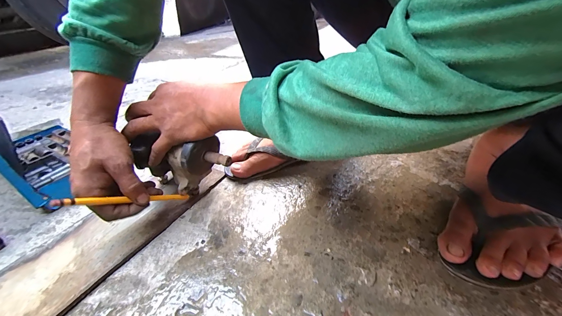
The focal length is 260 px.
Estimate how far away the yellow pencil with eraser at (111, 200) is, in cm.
33.9
